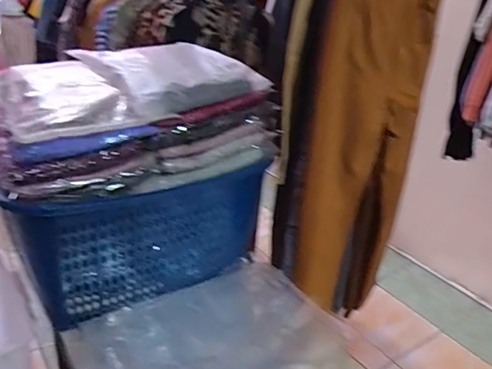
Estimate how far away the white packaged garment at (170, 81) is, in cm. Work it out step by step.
Edge pixels: (68, 52), (272, 83)
Actual size ~ 42.0 cm
Apparent size = sqrt((272 - 68)**2 + (83 - 52)**2) = 206 px
Focal length ~ 440 px
Distance = focal length * actual size / apparent size = 440 * 42.0 / 206 = 89.7 cm
